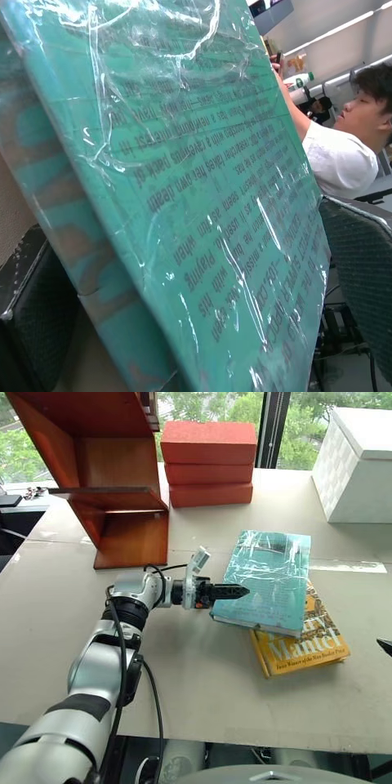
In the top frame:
Question: Estimate how far the book located at <201, 163> lies from pixel <120, 88> in the physical scene. Measure in centimetres. Tell me briefly.
Answer: Estimated: 3.0 cm.

Question: Could you work out the distance between pixel <236, 373> and pixel <12, 330> in centimetres? Tell me briefly.
Answer: Roughly 4.6 cm in a straight line.

Question: Please tell me the depth of the book located at <201, 163> as seen from the camera. Measure in centimetres. Tell me briefly.
Answer: 8.8 cm.

Question: Estimate the distance that separates pixel <290, 299> and pixel <366, 73>. Measure in centimetres. Tell me briefly.
Answer: I get 107.4 cm.

Question: Would pixel <120, 88> be more than 5 cm from the camera in this shot? Write 1 for yes and 0 for no.
Answer: 1

